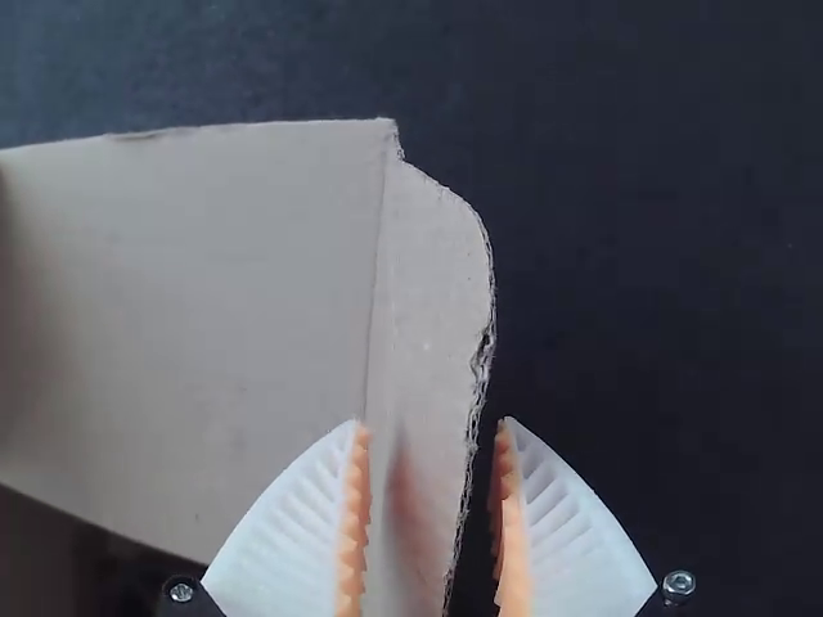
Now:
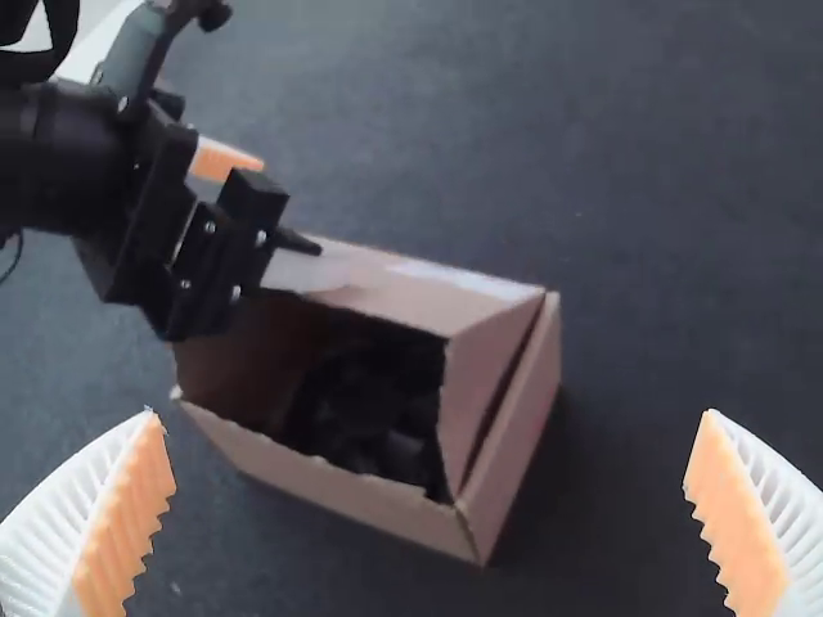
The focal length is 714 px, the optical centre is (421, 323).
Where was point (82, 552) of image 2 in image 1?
on the gripper
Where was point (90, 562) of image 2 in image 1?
on the gripper
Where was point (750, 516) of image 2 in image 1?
on the gripper
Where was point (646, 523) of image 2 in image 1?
out of view
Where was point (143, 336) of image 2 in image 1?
out of view
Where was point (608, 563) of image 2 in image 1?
out of view
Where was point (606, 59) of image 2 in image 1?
out of view
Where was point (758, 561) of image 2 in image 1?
on the gripper
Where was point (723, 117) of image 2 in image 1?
out of view
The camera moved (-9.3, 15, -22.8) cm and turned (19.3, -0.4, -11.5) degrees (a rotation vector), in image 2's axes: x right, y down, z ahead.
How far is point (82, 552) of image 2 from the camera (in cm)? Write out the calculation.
In image 1: it moves with the camera, so can't triangulate
Depth by eye ~ 9.0 cm
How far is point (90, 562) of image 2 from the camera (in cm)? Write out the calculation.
In image 1: it moves with the camera, so can't triangulate
Depth by eye ~ 9.0 cm
